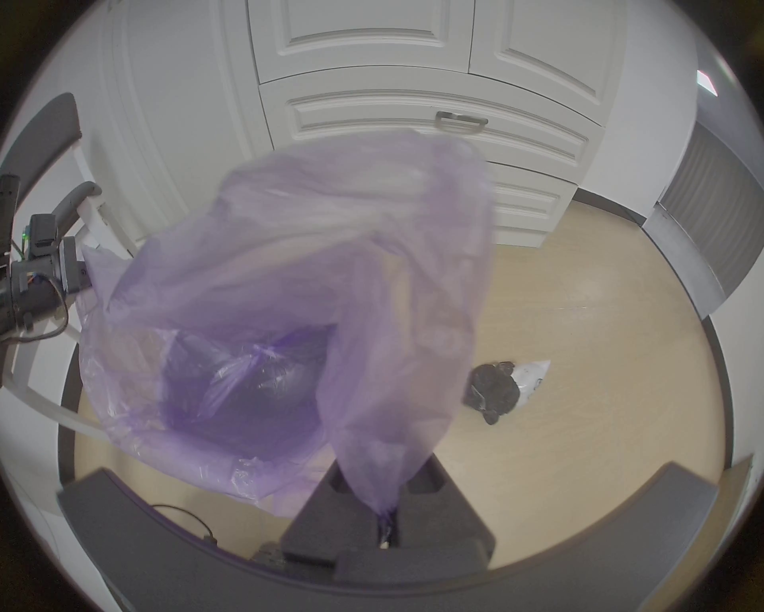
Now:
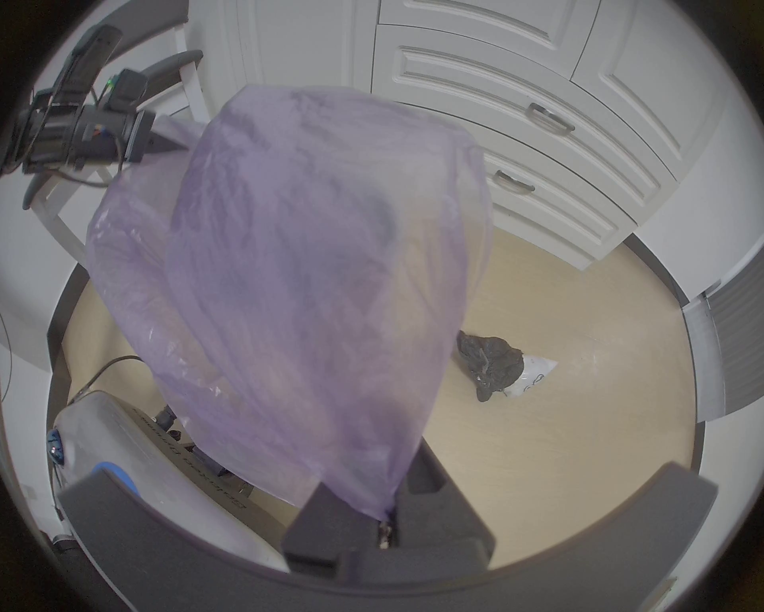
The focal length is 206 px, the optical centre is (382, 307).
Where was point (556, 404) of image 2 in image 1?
[564, 390]
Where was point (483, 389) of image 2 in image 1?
[489, 415]
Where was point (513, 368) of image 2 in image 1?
[510, 395]
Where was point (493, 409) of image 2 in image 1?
[506, 426]
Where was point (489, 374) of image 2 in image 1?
[489, 408]
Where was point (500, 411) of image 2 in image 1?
[513, 424]
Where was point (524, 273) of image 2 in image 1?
[486, 278]
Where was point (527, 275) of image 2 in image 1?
[490, 278]
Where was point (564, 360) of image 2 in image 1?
[554, 345]
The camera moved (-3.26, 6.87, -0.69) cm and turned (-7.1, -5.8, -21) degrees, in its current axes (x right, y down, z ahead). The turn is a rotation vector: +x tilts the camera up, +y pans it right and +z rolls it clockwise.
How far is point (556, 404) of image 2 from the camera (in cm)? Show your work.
Match in image 1: (564, 390)
Lens distortion: too large to triangulate
Depth ≈ 35.1 cm
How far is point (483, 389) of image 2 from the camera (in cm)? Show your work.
Match in image 1: (489, 415)
Lens distortion: too large to triangulate
Depth ≈ 34.2 cm
